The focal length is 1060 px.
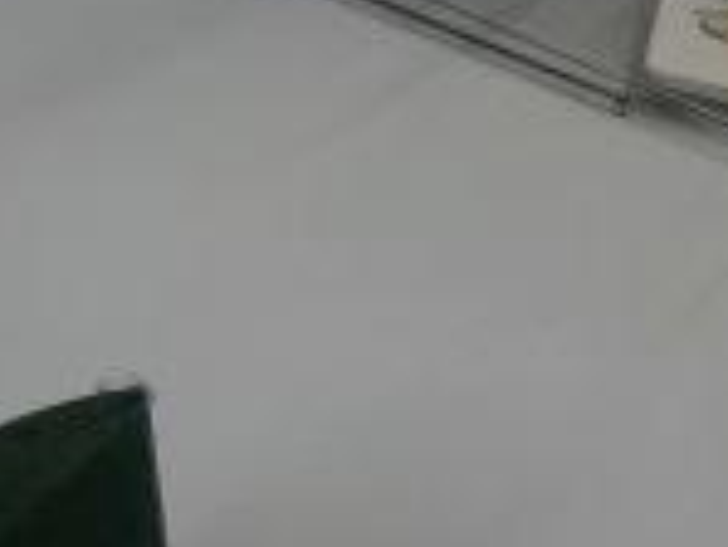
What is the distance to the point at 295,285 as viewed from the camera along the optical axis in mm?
230

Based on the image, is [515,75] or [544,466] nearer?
[544,466]

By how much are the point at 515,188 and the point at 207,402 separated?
9.2 centimetres

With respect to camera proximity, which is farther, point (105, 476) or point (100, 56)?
point (100, 56)

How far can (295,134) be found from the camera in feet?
0.895

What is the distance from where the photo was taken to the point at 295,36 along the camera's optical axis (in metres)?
0.308

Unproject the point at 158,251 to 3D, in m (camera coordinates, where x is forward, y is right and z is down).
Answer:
(0.239, -0.042, -0.004)

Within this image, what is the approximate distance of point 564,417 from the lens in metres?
0.198

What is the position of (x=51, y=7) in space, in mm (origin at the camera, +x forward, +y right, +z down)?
(320, -83, -72)

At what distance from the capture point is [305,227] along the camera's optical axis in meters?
0.245

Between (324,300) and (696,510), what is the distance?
0.290ft

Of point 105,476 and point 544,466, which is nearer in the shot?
point 105,476

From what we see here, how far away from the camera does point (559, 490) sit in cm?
18.5

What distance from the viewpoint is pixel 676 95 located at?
0.906ft

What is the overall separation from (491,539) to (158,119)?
14.7cm

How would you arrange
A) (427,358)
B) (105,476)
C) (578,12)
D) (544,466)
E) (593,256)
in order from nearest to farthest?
(105,476)
(544,466)
(427,358)
(593,256)
(578,12)

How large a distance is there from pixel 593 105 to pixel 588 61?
0.014 meters

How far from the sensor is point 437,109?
0.916ft

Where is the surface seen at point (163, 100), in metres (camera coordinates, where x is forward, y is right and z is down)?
(0.285, -0.048, -0.043)

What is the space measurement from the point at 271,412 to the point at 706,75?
14.7 cm

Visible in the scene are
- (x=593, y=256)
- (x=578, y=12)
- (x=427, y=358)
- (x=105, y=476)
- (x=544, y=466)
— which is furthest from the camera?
(x=578, y=12)

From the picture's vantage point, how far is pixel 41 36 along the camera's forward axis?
308 mm

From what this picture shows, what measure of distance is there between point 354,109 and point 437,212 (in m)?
0.046
